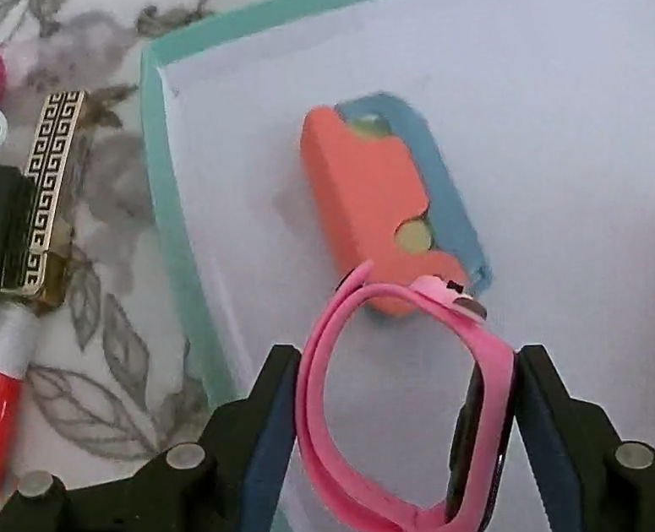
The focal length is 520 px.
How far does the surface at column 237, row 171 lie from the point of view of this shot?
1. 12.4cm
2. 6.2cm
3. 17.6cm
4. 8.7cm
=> 3
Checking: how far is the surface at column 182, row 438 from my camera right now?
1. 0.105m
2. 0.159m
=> 2
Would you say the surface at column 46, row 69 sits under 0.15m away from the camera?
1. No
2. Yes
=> 1
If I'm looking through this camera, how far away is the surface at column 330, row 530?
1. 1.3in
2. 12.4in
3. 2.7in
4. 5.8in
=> 4
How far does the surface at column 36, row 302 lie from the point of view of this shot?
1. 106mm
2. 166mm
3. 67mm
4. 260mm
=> 2
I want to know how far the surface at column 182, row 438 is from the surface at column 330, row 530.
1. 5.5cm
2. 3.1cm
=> 1
